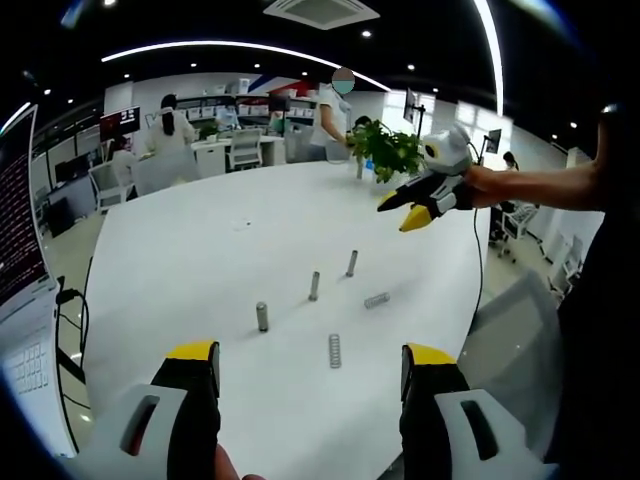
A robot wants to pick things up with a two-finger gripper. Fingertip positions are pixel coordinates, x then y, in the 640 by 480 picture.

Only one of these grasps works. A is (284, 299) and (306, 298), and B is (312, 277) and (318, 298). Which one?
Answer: B

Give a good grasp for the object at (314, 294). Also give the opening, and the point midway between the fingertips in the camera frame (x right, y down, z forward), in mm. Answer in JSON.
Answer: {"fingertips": [[307, 277], [323, 298]], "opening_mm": 55, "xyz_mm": [0, 63, 347]}

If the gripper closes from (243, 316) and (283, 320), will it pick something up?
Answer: Yes

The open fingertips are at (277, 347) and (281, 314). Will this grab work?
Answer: No

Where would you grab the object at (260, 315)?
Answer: [[252, 312], [274, 326]]

